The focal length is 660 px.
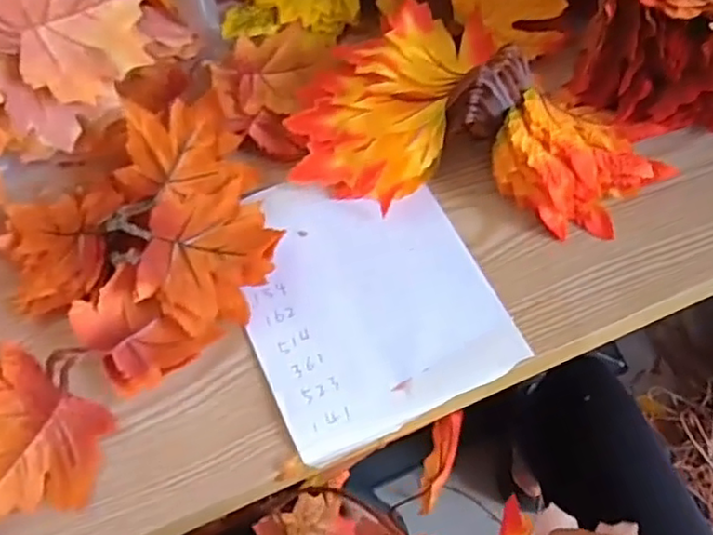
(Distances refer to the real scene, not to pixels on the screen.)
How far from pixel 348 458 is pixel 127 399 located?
0.416 ft

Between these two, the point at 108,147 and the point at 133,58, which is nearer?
the point at 133,58

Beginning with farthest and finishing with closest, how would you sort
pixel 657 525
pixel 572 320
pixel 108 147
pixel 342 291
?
pixel 657 525 → pixel 108 147 → pixel 342 291 → pixel 572 320

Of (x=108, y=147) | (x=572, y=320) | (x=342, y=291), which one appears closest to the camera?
(x=572, y=320)

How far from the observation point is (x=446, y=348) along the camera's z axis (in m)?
0.38

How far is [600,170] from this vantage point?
1.260 feet

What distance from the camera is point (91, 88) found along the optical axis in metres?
0.43

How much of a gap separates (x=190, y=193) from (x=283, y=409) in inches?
5.88

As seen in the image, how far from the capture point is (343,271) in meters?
0.41

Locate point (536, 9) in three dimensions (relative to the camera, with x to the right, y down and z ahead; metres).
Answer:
(0.125, -0.177, 0.439)

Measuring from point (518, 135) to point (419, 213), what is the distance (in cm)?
8.0

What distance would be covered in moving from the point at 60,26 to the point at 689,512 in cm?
58.7

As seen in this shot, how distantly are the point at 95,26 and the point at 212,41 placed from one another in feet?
0.32

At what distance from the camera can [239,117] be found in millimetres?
463

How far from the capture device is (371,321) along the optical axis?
1.304ft

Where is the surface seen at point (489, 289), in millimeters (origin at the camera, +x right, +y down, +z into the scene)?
(82, 14, 390)

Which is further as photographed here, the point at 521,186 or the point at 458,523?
the point at 458,523

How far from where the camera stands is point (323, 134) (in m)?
0.43

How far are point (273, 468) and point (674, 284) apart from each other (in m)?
0.26

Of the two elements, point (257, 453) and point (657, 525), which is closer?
point (257, 453)

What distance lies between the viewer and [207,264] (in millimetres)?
407

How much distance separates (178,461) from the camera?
0.38 m

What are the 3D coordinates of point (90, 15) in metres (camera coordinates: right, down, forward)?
(-0.157, -0.154, 0.435)
